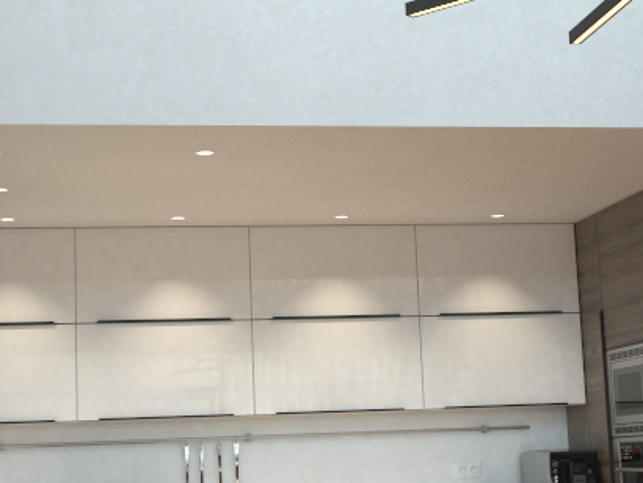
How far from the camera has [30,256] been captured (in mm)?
6791

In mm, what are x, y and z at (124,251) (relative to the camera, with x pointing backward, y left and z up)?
(-6873, 970, -50)

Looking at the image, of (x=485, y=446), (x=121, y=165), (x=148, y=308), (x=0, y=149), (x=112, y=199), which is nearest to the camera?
(x=0, y=149)

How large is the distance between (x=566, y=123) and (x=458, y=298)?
212 cm

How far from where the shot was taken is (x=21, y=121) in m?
4.80

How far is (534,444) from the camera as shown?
7406 millimetres

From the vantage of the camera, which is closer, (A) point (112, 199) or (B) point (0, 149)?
(B) point (0, 149)

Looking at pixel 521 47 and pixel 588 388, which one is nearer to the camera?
pixel 521 47

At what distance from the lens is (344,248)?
23.2 feet

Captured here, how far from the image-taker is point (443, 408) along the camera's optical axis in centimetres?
702

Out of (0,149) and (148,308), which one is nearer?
(0,149)

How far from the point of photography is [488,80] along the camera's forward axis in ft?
16.8

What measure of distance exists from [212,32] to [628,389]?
3.66m

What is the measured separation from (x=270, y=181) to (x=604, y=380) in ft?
6.92

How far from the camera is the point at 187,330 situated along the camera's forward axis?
270 inches

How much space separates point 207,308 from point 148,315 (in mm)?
295

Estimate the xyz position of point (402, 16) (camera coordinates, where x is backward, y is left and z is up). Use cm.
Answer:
(-510, -30, 83)

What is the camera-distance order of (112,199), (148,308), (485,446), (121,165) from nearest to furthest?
(121,165), (112,199), (148,308), (485,446)

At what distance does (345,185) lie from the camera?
20.0ft

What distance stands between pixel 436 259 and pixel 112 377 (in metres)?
1.75

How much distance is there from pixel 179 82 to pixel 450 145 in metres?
1.11

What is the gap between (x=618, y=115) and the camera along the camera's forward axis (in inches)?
204

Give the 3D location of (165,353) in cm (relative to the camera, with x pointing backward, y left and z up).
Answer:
(-683, 76, -55)
